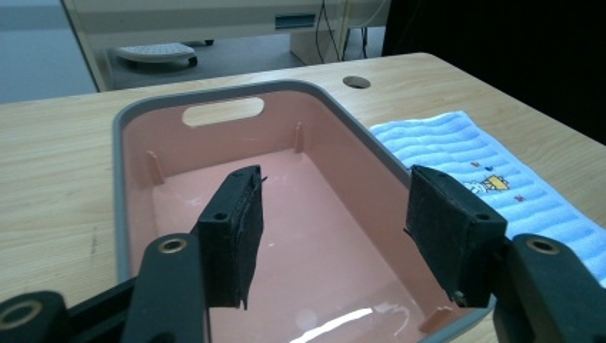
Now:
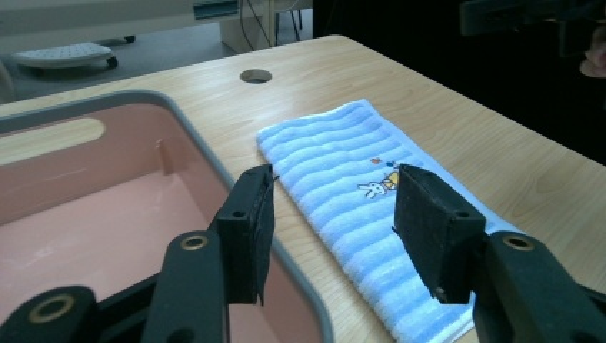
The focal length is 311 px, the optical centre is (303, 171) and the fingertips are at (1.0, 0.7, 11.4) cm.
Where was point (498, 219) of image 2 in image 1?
[597, 227]
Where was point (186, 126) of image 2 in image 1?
[343, 112]
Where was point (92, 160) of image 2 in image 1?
[247, 132]
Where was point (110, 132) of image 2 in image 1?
[266, 111]
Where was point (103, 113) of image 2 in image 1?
[266, 95]
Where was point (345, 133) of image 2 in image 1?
[445, 138]
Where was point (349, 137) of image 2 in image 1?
[450, 142]
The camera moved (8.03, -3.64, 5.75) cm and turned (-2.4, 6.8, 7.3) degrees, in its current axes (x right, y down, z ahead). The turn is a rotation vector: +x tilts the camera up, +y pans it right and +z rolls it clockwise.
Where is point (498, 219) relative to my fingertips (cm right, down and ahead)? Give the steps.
In image 1: (597, 227)
Lens distortion: small
Corrected for the turn = (597, 227) rotated by (2.4, -6.8, -7.3) degrees = (536, 177)
Parallax in y = 177 - 219 = -42 px
Pixels from centre = 177 - 171 = 6 px
Depth = (focal length × move down - pixels from centre × move ahead) / parallax = (311 × (-3.64) - 6 × 5.75) / (-42) = (-1132.04 - 34.5) / (-42) = -1166.54 / (-42) = 27.8 cm
Right of the camera = (x - centre x) × depth / focal length = (498 - 303) × 27.8 / 311 = 17.4 cm
Down from the camera = (y - centre y) × depth / focal length = (219 - 171) × 27.8 / 311 = 4.3 cm
From the fingertips = (right, down, depth) - fingertips = (17.4, 4.3, 27.8) - (1.0, 0.7, 11.4) = (16.4, 3.6, 16.4) cm
Is that point where the fingertips would close? no
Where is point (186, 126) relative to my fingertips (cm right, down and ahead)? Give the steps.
In image 1: (343, 112)
Lens distortion: small
Corrected for the turn = (343, 112) rotated by (2.4, -6.8, -7.3) degrees = (298, 97)
Parallax in x = 298 - 186 = 112 px
Pixels from centre = 298 - 303 = -5 px
Depth = (focal length × move right - pixels from centre × move ahead) / parallax = (311 × 8.03 - (-5) × 5.75) / 112 = (2497.33 - (-28.75)) / 112 = 2526.08 / 112 = 22.6 cm
Right of the camera = (x - centre x) × depth / focal length = (186 - 303) × 22.6 / 311 = -8.5 cm
Down from the camera = (y - centre y) × depth / focal length = (126 - 171) × 22.6 / 311 = -3.3 cm
From the fingertips = (right, down, depth) - fingertips = (-8.5, -3.3, 22.6) - (1.0, 0.7, 11.4) = (-9.5, -4.0, 11.2) cm
Is that point where the fingertips would close? no
